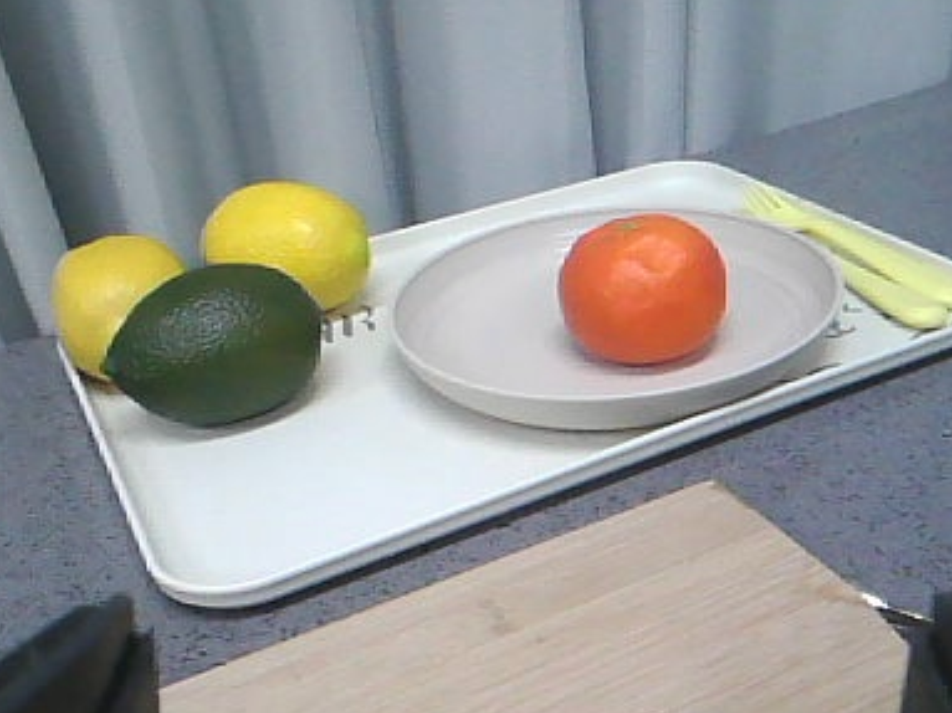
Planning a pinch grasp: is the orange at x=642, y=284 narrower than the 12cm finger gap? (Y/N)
Y.
